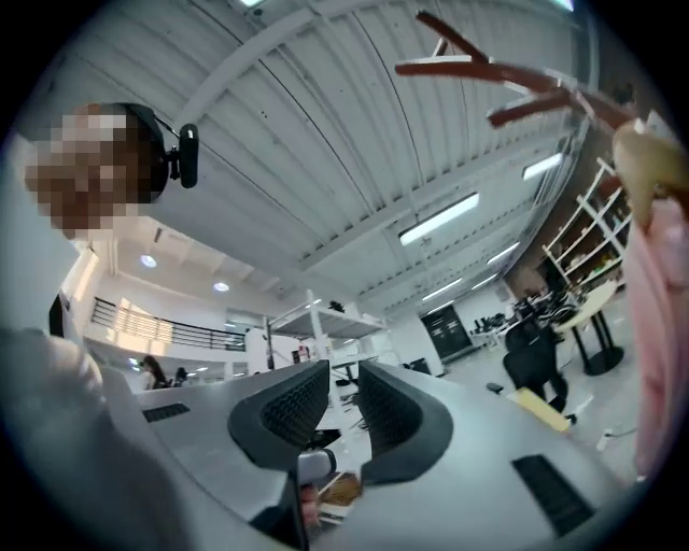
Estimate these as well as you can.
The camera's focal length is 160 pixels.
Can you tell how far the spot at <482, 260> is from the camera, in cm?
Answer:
369.0cm
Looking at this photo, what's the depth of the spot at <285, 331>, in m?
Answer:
1.548m
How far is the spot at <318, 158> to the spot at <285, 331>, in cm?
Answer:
165.6cm
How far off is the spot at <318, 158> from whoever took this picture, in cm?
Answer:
122.1cm
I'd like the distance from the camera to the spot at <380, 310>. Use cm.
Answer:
439.7cm
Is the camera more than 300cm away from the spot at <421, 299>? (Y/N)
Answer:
Y
